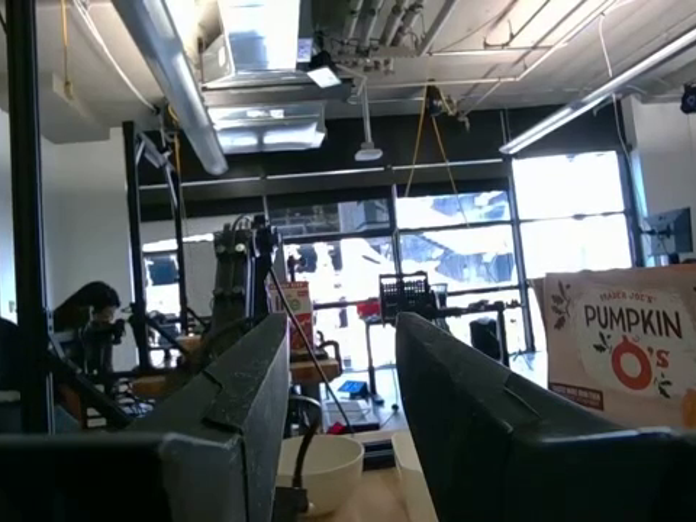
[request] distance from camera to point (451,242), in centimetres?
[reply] Approximately 458.7 centimetres.
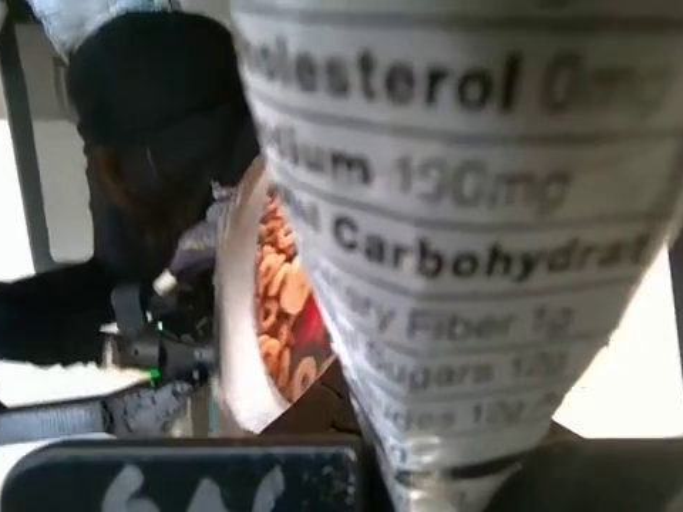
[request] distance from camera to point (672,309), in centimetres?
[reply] Approximately 52.9 centimetres.
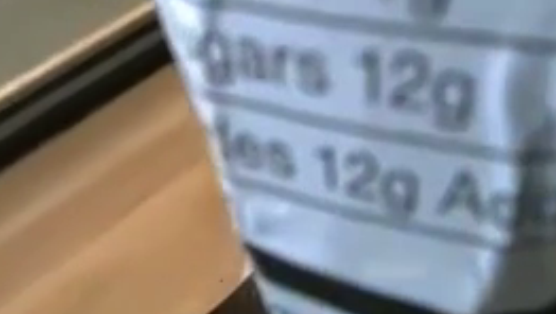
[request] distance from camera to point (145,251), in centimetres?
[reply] Approximately 28.7 centimetres.
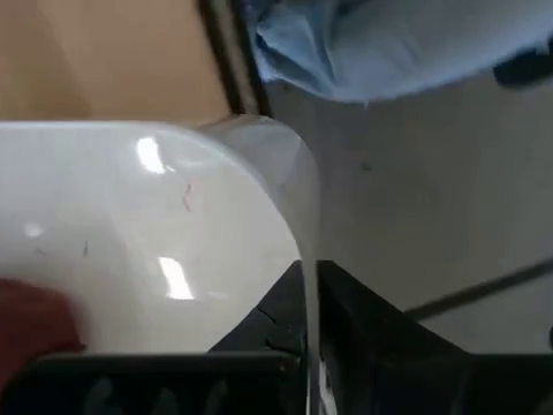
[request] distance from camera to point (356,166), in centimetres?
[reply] Approximately 72.4 centimetres.
